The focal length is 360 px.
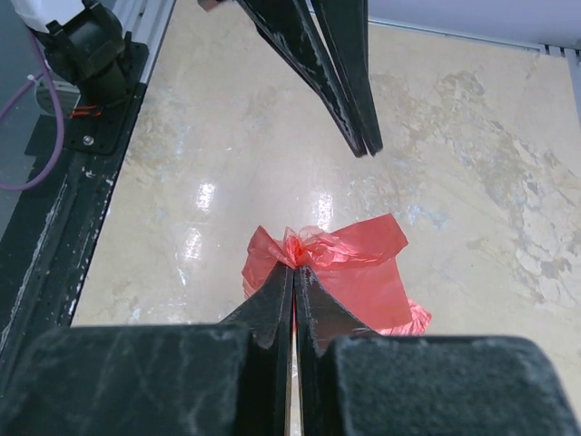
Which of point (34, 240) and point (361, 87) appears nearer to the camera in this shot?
point (361, 87)

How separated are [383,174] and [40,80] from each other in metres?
0.527

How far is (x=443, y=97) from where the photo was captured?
0.584 m

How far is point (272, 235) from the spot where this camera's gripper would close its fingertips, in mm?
332

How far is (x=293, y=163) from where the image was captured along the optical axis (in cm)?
52.1

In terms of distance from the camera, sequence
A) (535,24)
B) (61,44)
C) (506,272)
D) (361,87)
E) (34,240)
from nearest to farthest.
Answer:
(361,87), (61,44), (34,240), (506,272), (535,24)

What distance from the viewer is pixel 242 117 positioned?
540mm

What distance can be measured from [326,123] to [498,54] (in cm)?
35.8

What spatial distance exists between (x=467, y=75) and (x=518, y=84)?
0.298 feet

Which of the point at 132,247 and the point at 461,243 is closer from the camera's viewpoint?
the point at 132,247

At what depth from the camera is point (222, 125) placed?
53.2 cm

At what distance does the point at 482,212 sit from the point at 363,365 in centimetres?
55.6

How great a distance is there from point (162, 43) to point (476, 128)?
52.5 cm

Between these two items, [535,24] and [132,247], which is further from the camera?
[535,24]

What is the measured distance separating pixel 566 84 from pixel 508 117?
0.482ft

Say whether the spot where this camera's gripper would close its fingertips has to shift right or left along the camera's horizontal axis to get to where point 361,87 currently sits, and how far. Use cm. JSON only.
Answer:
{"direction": "right", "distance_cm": 2.4}

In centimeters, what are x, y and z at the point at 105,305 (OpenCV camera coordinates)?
(-23.6, 10.1, 43.6)

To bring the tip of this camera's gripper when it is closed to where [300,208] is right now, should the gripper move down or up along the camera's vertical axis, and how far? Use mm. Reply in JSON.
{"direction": "up", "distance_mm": 39}

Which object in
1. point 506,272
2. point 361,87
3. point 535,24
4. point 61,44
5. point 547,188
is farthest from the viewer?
point 535,24

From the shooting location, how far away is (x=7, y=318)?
41.4cm

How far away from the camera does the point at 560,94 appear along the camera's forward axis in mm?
608

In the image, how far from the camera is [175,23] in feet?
1.941

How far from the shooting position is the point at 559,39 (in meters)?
0.667

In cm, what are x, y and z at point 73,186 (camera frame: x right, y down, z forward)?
(-30.3, -5.0, 47.8)

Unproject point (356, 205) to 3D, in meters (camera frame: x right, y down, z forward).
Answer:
(0.083, -0.025, 0.506)

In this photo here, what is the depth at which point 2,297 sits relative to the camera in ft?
1.382

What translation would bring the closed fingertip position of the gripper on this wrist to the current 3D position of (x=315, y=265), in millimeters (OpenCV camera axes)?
(8, -2, -14)
